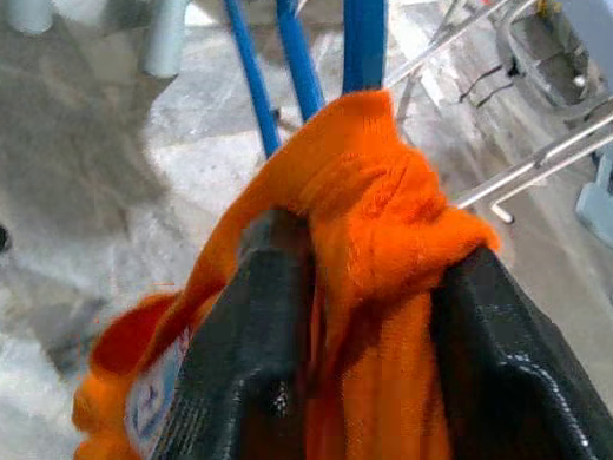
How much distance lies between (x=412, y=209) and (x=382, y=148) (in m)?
0.01

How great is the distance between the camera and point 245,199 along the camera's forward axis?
10.1 cm

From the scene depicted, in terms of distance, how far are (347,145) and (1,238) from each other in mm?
855

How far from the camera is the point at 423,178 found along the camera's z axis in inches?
3.04

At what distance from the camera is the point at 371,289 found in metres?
0.07

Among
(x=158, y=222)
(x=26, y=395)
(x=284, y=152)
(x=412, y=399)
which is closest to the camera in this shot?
(x=412, y=399)

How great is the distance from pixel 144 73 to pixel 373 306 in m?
1.06

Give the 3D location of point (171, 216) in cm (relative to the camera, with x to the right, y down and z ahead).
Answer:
(-26.0, -2.6, 93.3)

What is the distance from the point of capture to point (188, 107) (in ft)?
3.39

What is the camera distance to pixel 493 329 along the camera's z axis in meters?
0.06

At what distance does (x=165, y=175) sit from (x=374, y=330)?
0.94 meters

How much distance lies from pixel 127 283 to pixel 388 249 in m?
0.86

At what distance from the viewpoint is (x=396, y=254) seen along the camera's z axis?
0.07 m

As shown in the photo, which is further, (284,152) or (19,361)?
(19,361)

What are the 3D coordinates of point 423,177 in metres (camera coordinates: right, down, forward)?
(0.019, -0.009, 0.077)

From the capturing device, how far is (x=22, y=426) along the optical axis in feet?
2.35

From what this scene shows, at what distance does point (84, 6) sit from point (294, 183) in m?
1.13

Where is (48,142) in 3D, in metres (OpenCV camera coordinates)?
(-0.471, -0.161, 0.891)

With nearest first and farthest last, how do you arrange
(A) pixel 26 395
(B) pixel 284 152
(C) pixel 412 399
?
(C) pixel 412 399 → (B) pixel 284 152 → (A) pixel 26 395

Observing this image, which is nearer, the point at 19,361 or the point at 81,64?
the point at 19,361

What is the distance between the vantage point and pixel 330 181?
0.257 ft

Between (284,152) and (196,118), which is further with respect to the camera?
(196,118)

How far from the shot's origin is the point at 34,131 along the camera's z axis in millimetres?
888
